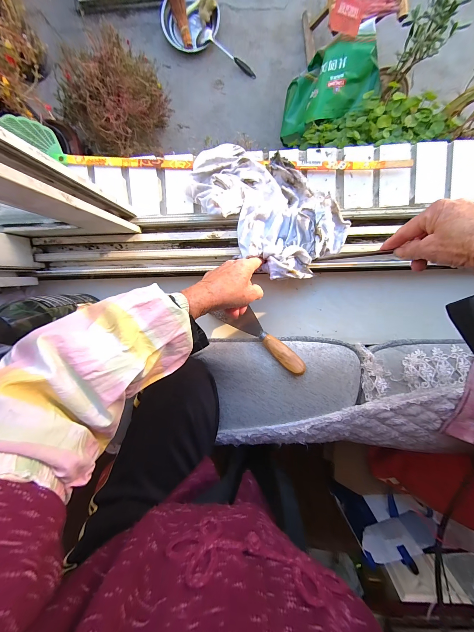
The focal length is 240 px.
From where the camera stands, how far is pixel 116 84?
104.3 cm

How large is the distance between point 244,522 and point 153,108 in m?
1.434

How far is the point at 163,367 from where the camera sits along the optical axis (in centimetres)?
25.9

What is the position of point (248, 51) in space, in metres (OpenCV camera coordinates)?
(0.054, -1.295, 1.184)

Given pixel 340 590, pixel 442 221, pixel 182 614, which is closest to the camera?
pixel 182 614

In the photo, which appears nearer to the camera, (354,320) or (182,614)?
(182,614)

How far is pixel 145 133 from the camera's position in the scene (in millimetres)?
1123

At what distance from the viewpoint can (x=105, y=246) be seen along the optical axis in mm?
413

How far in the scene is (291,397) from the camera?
407 millimetres

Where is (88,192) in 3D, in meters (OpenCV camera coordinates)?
(-0.167, -0.138, 0.270)

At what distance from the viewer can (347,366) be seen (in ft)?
1.319

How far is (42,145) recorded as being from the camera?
0.408 metres

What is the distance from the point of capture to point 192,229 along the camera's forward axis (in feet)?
1.333

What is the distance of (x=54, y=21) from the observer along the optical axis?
3.782 ft

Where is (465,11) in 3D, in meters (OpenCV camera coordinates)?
(1.161, -1.553, 1.230)

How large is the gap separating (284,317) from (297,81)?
1227 mm

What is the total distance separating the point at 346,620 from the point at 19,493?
0.207m

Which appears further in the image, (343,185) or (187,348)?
(343,185)

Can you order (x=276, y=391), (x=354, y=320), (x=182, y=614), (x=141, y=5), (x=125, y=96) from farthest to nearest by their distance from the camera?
(x=141, y=5) > (x=125, y=96) > (x=354, y=320) > (x=276, y=391) > (x=182, y=614)

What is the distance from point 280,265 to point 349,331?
199 millimetres

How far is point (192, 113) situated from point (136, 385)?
58.61 inches

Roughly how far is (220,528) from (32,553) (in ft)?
0.396
